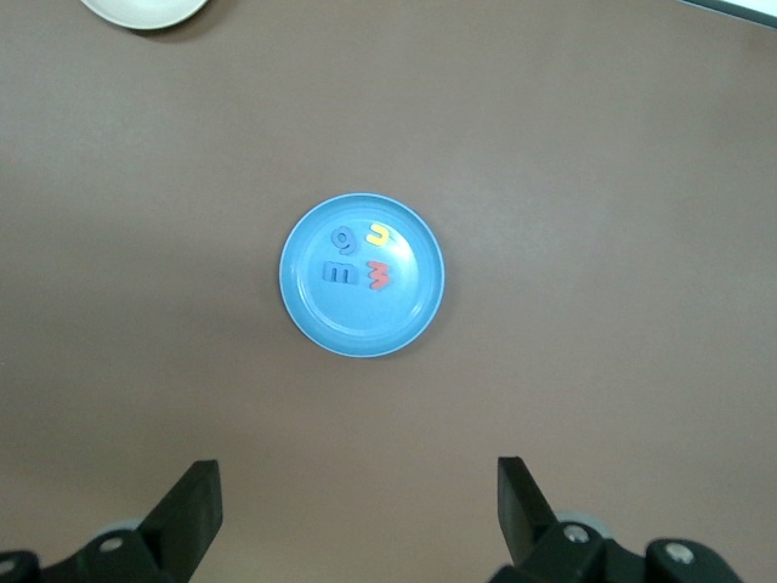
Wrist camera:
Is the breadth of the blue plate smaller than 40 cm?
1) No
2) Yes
2)
